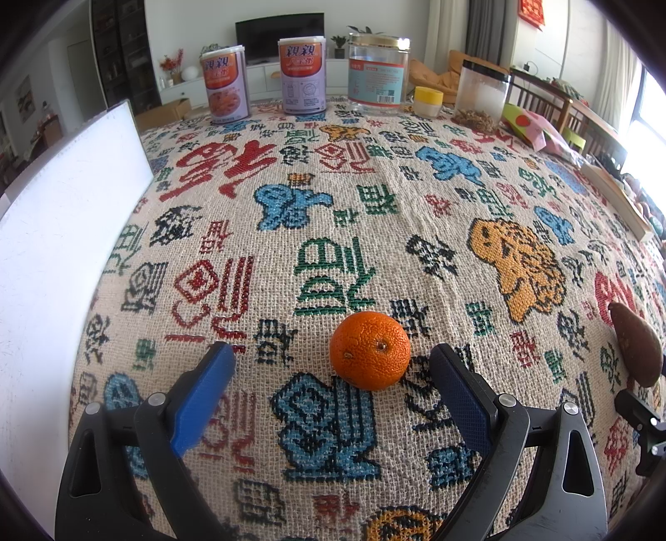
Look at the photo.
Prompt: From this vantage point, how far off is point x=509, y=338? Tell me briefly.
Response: Roughly 0.114 meters from the viewpoint.

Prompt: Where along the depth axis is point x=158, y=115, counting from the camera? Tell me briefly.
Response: 1.723 meters, roughly.

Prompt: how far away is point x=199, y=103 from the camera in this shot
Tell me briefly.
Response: Somewhere near 1.965 meters.

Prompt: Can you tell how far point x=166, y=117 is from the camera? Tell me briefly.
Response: Depth: 1.765 meters.

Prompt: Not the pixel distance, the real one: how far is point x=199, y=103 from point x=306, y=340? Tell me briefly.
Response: Somewhere around 2.907 meters.

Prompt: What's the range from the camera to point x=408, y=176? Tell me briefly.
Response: Roughly 0.206 meters from the viewpoint.

